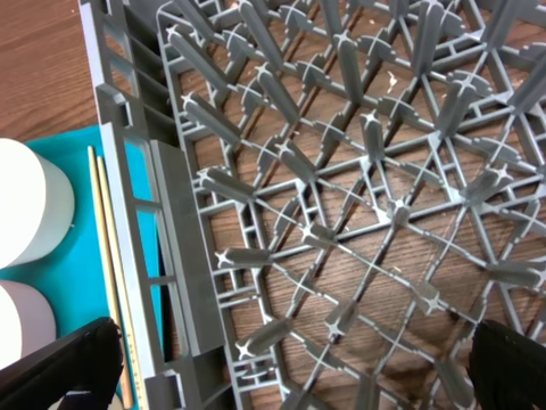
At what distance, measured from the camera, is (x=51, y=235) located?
0.342 metres

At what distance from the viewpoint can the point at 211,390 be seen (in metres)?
0.259

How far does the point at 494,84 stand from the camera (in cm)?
26.2

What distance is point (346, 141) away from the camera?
11.04 inches

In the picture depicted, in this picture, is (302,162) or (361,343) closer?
(302,162)

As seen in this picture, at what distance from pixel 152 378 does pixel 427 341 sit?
0.597 ft

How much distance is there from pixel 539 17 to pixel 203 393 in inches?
14.02

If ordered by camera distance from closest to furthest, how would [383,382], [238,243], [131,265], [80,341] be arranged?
[80,341] → [131,265] → [383,382] → [238,243]

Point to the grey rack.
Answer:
(390, 216)

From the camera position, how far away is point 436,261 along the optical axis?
243 millimetres

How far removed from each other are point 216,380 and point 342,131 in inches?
8.28

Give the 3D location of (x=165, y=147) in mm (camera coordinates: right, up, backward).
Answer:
(-83, 45, -292)

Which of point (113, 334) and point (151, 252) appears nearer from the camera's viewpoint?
point (113, 334)

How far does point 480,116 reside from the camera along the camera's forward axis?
253mm

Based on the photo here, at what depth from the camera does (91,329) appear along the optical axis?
86 millimetres

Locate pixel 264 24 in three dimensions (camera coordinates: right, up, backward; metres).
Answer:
(-0.006, 0.126, -0.257)

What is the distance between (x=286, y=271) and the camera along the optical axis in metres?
0.275

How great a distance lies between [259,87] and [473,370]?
25.6 centimetres
